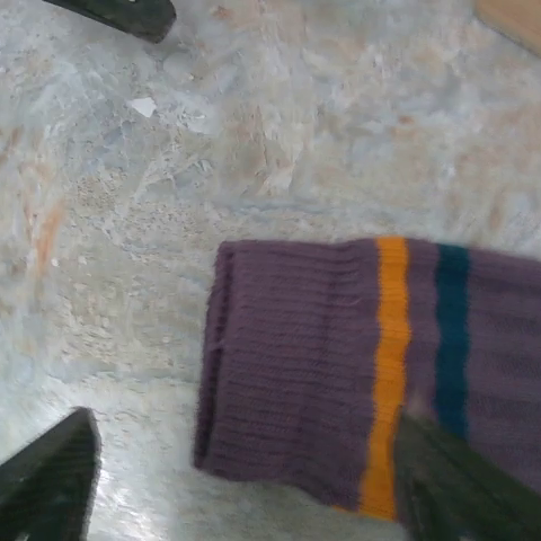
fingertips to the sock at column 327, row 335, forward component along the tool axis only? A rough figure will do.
5 cm
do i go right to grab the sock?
yep
